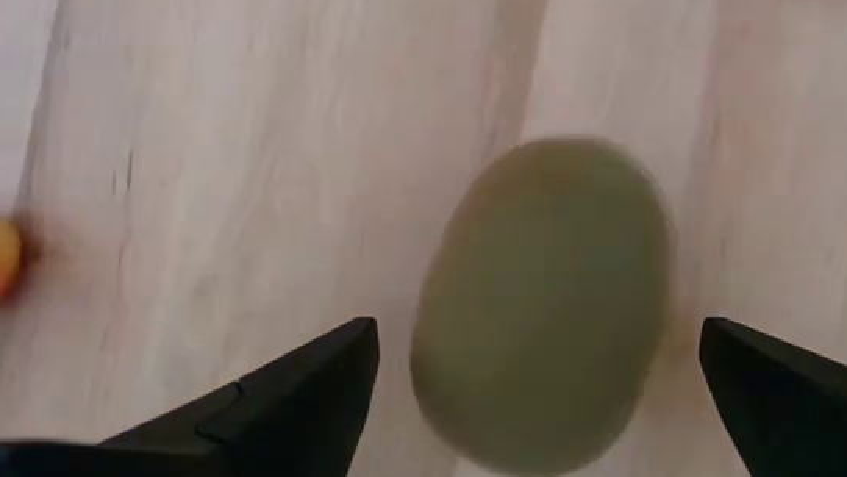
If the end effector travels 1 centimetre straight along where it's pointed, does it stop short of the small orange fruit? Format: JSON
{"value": true}

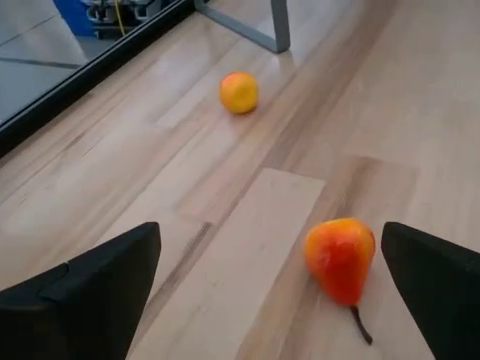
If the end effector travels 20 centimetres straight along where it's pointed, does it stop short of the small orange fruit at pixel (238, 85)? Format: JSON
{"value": false}

